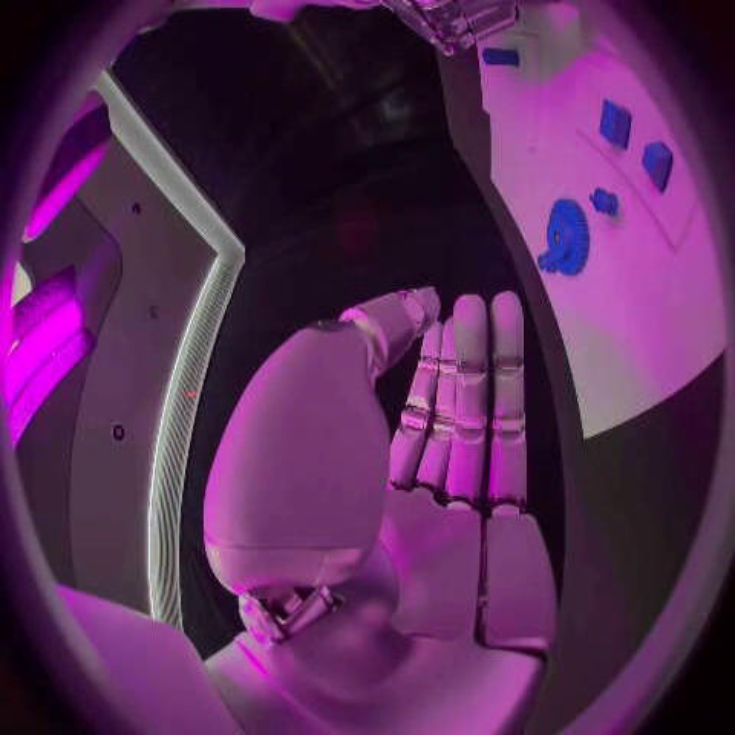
**Pixel <532, 189> — depth?
A: 27.8 cm
B: 17.7 cm**
B

**I need to know: is pixel <506, 179> nearer the camera than pixel <207, 221> is?
A: No
B: Yes**
B

**How far from the camera would you say pixel <225, 282> is?
A: 30.7 cm
B: 127.0 cm
C: 15.1 cm
D: 62.5 cm**
B

**What is the distance between the camera and pixel <233, 305>?
A: 122.3 cm
B: 277.4 cm
C: 184.2 cm**
A

